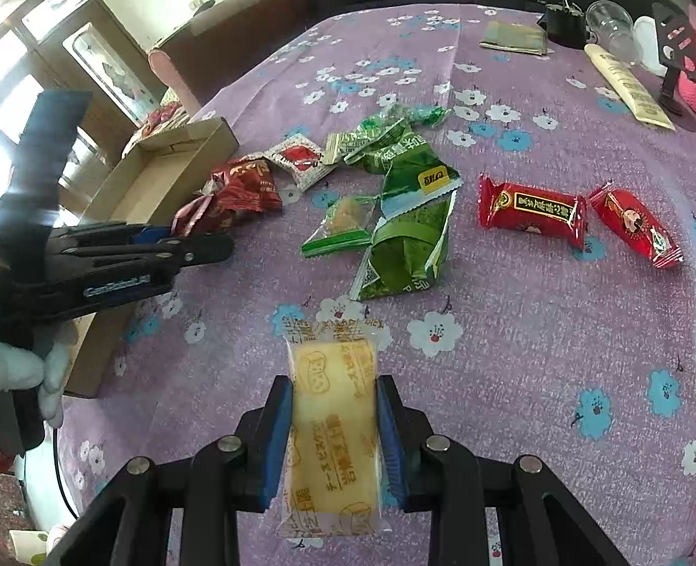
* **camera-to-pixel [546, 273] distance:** 13.5 cm
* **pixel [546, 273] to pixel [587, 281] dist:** 2.4 cm
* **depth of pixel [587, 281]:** 12.4 cm
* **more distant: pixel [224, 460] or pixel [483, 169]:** pixel [483, 169]
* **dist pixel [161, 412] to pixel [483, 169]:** 26.1 cm
